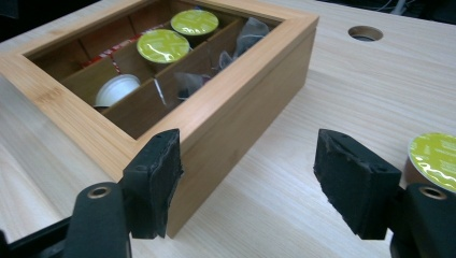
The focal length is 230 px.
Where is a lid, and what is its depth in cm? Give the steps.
Location: (161, 45)
Endpoints: (137, 46), (189, 46)
Span in pixels = 189 - 137 = 52 px
True span: about 5.4 cm
Depth = focal length * true span / span in pixels = 230 * 5.4 / 52 = 23.9 cm
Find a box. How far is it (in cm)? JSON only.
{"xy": [56, 68], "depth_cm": 25.8}
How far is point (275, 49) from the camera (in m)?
0.195
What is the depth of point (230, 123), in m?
0.178
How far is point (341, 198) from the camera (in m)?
0.081
